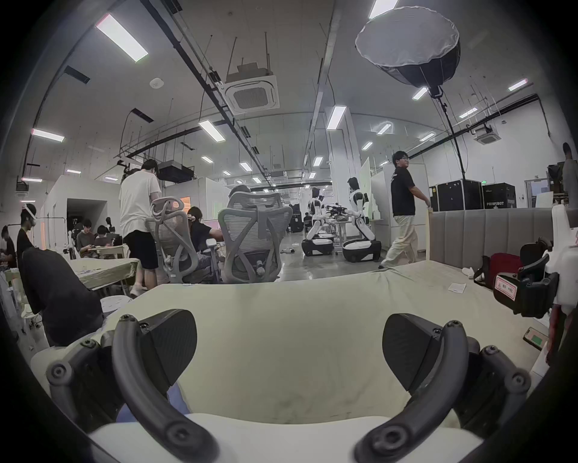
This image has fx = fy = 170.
Q1. Distance of pixel (175, 179) from the lens?
[A] 3.25 m [B] 5.77 m
A1. B

Q2. Let me know the depth of pixel (168, 234).
[A] 0.79 m [B] 1.24 m
A2. B

Q3. Estimate the true distance between pixel (168, 234) and pixel (190, 255).
[A] 0.13 m [B] 0.27 m
A3. B

Q4. Work out how far pixel (295, 200) is from pixel (336, 133).
[A] 3.42 m [B] 12.38 m [C] 23.58 m [D] 6.50 m
A4. A

Q5. Measure how far pixel (175, 179) and pixel (271, 203) are from each other.
[A] 6.79 m [B] 13.53 m
A5. A

Q6. distance camera pixel (271, 203)
[A] 1.09 m [B] 0.54 m
A6. A

Q7. As seen in the photo, which lies farther from the camera: pixel (336, 133) or pixel (295, 200)?
[A] pixel (295, 200) [B] pixel (336, 133)
A7. A

